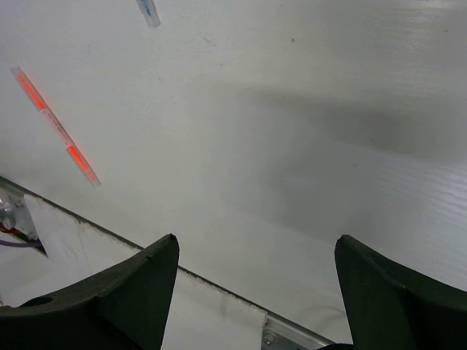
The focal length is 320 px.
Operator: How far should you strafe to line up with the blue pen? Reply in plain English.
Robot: Maybe 3.0 inches to the left.
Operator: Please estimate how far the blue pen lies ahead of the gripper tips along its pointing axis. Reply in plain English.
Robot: 6.6 inches from the fingertips.
